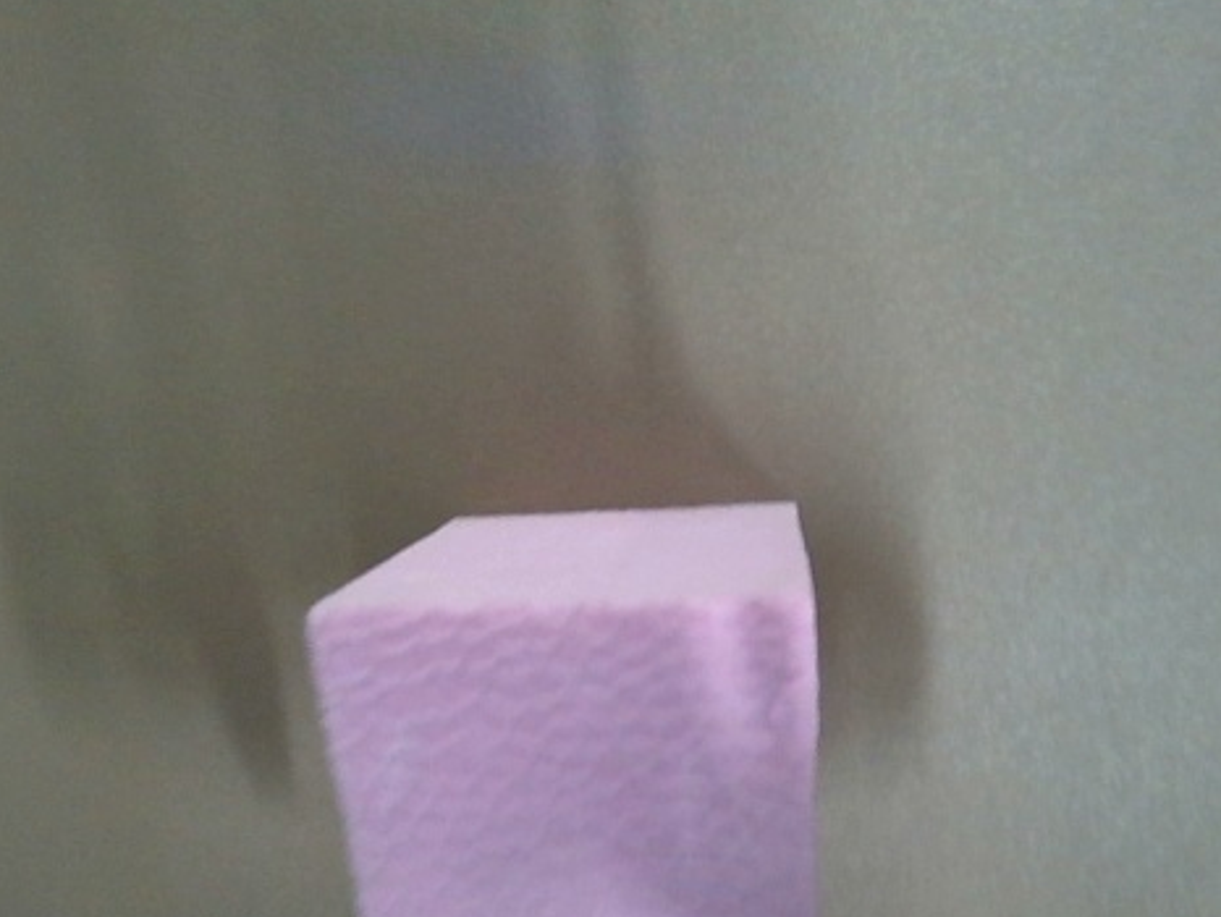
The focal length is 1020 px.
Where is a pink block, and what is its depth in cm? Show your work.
Location: (569, 700)
Edge pixels: (345, 799), (814, 779)
Size in pixels = √((814 − 345)² + (799 − 779)²) = 469 px
Actual size ≈ 5.5 cm
Depth = focal length × actual size / size in pixels = 1020 × 5.5 / 469 = 12.0 cm
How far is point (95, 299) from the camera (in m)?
0.17
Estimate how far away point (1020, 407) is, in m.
0.15
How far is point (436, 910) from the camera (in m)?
0.12
